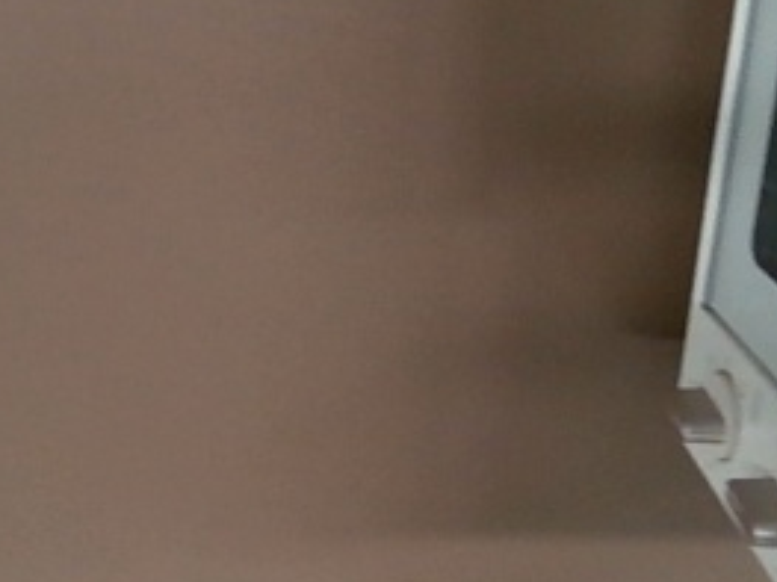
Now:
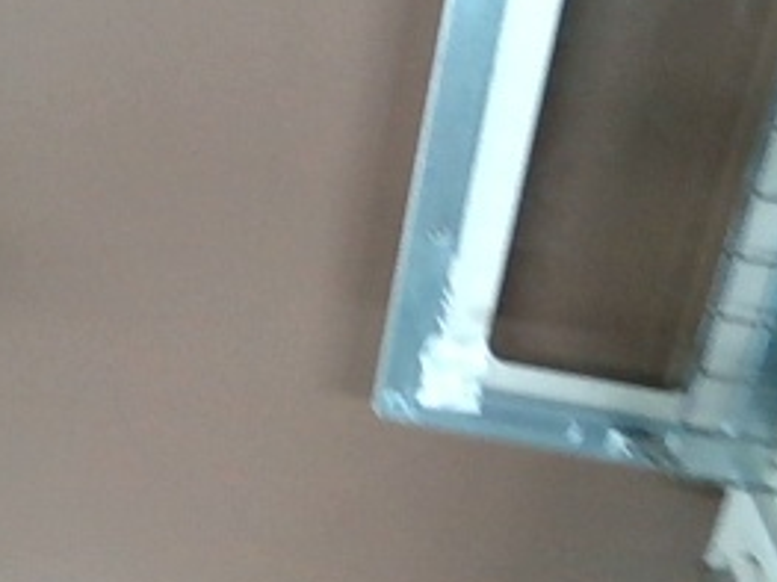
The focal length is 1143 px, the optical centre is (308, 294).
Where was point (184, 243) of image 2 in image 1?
[125, 163]
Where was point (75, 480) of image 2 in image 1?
[46, 426]
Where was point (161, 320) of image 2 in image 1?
[111, 245]
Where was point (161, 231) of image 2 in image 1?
[99, 154]
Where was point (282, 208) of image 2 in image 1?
[216, 112]
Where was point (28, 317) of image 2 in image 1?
out of view
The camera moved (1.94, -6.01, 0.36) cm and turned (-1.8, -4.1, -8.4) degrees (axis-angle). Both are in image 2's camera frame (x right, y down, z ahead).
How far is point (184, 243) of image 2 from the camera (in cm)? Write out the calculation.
Same point in image 1: (125, 163)
Lens distortion: small
Corrected for the turn = (125, 163) rotated by (1.8, 4.1, 8.4) degrees = (231, 109)
Disparity in y = 109 − 243 = -134 px
Pixels from centre = 109 − 294 = -185 px
Depth = (focal length × move down − pixels from centre × move ahead) ÷ disparity = (1143 × (-6.01) − (-185) × 0.36) ÷ (-134) = (-6869.43 − (-66.6)) ÷ (-134) = -6802.83 ÷ (-134) = 50.8 cm
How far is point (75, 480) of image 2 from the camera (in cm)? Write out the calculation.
Same point in image 1: (46, 426)
Lens distortion: small
Corrected for the turn = (46, 426) rotated by (1.8, 4.1, 8.4) degrees = (118, 355)
Disparity in y = 355 − 480 = -125 px
Pixels from centre = 355 − 294 = 61 px
Depth = (focal length × move down − pixels from centre × move ahead) ÷ disparity = (1143 × (-6.01) − 61 × 0.36) ÷ (-125) = (-6869.43 − 21.96) ÷ (-125) = -6891.39 ÷ (-125) = 55.1 cm
